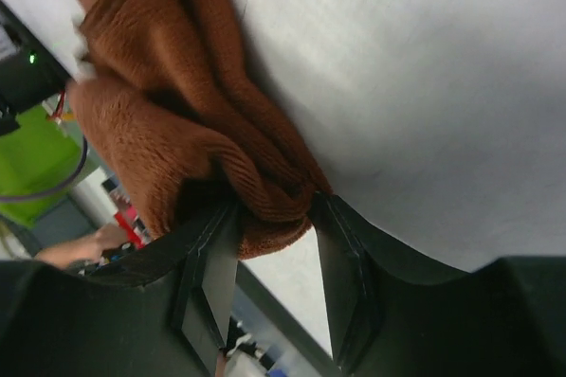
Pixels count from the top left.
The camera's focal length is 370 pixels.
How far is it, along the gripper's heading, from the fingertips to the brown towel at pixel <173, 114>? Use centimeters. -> 1.3 cm
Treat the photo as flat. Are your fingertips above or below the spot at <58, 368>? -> above
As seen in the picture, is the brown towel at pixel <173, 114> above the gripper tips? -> yes
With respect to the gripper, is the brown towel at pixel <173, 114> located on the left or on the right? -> left
